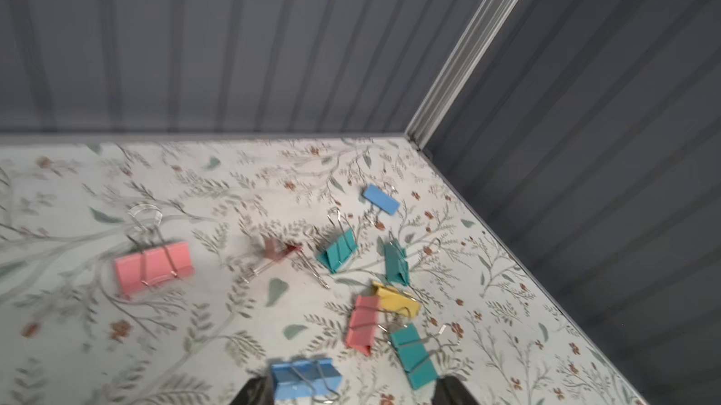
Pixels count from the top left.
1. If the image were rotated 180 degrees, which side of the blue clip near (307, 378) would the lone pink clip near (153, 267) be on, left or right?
right
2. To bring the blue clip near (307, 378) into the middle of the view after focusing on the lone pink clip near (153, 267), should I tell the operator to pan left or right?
right
